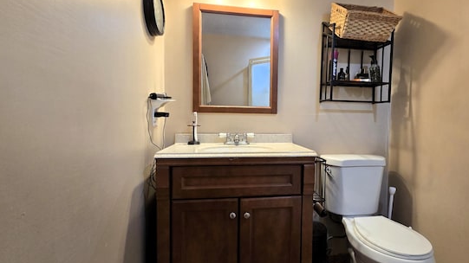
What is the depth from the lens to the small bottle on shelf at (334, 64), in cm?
173.7
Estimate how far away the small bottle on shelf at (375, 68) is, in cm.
176.5
